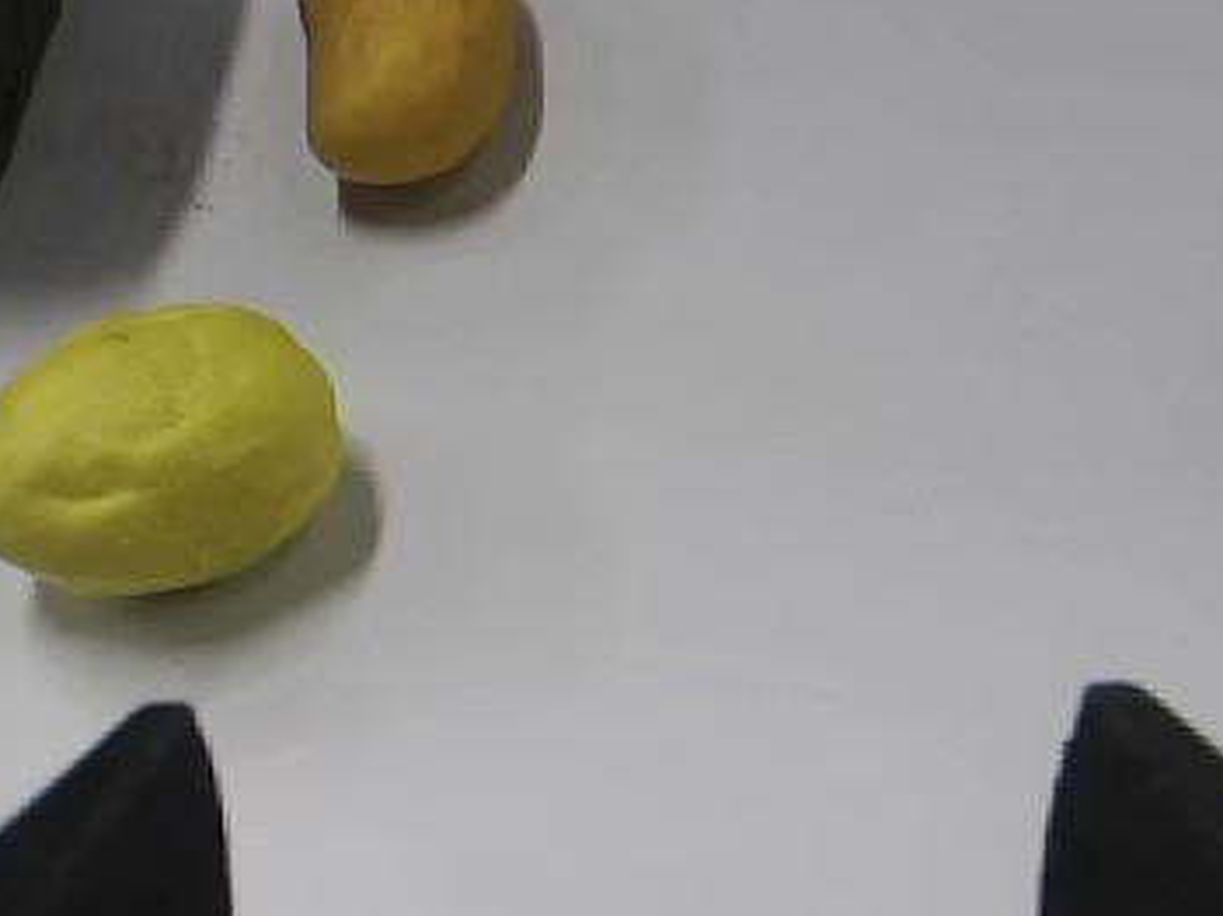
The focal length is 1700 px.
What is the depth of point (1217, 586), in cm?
40.3
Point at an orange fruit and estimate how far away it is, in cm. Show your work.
Location: (409, 22)
Opposite edges: (304, 41), (523, 25)
Apparent size = √((523 - 304)² + (41 - 25)²) = 220 px
Physical size ≈ 6.2 cm
Depth = focal length · physical size / apparent size = 1700 · 6.2 / 220 = 47.9 cm
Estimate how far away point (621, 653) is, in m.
0.394
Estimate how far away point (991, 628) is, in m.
0.396
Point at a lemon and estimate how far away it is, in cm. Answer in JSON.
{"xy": [155, 444], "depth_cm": 36.5}
